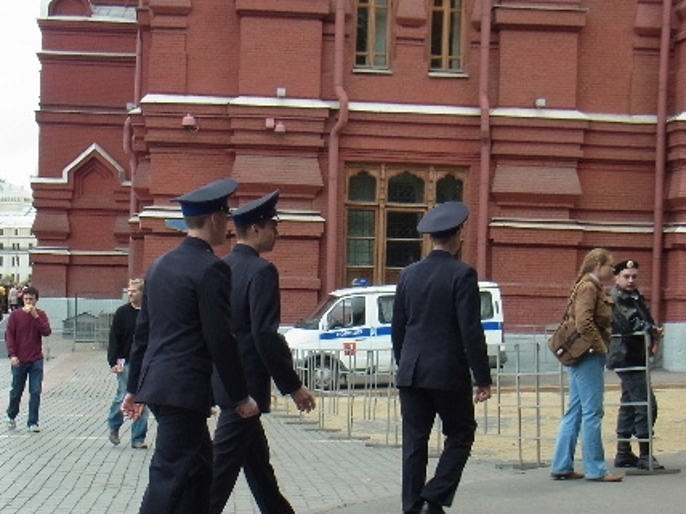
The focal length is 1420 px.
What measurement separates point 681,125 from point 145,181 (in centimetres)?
1109

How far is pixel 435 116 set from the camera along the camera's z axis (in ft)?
93.9

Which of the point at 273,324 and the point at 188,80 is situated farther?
the point at 188,80

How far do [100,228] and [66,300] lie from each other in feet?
7.97

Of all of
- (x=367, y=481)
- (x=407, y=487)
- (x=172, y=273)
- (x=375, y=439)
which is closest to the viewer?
(x=172, y=273)

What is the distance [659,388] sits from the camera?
2382cm

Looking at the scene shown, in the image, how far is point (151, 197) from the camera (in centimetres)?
2866

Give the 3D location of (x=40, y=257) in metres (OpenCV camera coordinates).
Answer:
(-8.55, 0.00, 39.99)

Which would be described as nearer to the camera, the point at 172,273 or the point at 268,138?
the point at 172,273

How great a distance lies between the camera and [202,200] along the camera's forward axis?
726 centimetres

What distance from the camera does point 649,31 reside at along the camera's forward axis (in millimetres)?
29073

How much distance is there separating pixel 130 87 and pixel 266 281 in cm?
3527

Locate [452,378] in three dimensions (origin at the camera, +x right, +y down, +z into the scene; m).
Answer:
(0.68, 0.76, 8.86)

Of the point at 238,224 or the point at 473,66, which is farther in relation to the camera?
the point at 473,66

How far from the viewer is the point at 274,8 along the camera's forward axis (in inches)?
1097

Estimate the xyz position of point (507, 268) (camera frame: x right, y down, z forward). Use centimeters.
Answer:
(327, 23, 2859)

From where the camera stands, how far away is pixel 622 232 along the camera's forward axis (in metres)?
29.1

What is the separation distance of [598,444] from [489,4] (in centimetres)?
1798

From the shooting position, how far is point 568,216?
28.7 m

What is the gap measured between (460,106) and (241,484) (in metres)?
17.4

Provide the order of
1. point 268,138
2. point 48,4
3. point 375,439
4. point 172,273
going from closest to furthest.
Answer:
point 172,273 < point 375,439 < point 268,138 < point 48,4

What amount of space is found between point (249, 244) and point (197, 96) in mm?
20397

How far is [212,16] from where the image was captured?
28421 mm
